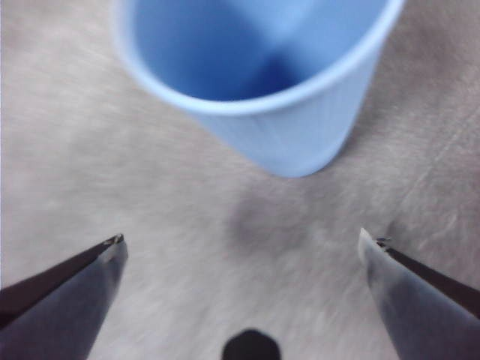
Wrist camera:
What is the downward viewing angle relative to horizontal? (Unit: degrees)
68

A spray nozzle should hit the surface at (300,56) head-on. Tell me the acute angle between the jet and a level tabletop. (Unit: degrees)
8

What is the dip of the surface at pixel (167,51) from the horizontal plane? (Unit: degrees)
83

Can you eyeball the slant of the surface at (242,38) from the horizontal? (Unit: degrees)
87

